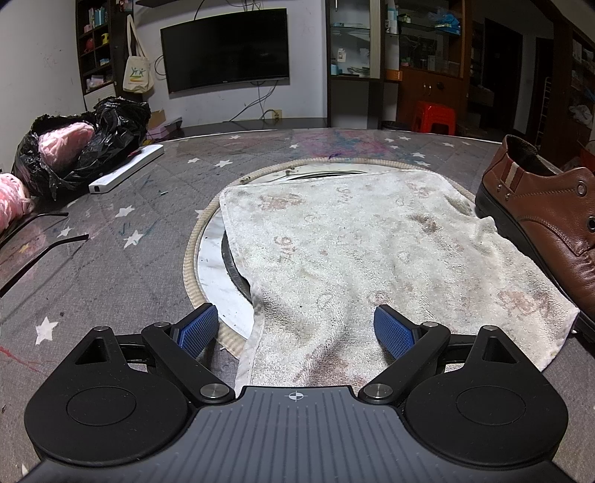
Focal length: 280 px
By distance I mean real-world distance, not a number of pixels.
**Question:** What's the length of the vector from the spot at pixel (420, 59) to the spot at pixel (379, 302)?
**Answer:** about 266.4 centimetres

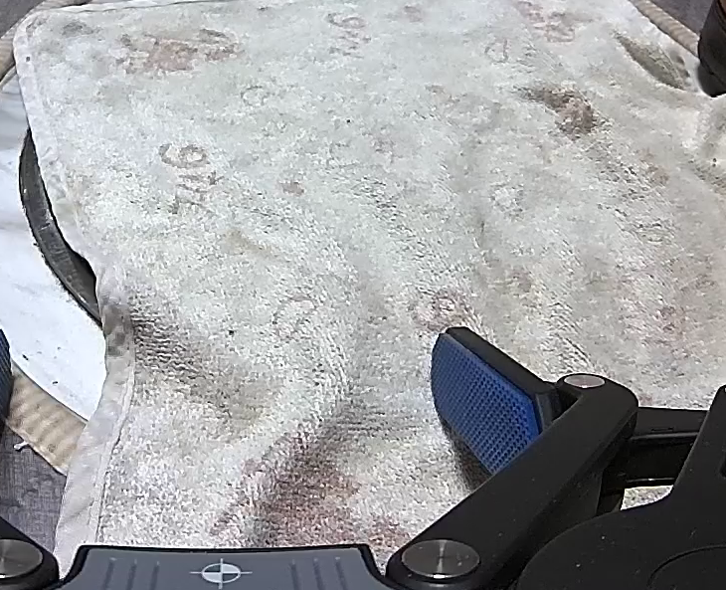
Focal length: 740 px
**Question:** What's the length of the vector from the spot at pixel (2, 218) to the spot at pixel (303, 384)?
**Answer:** about 9.9 centimetres

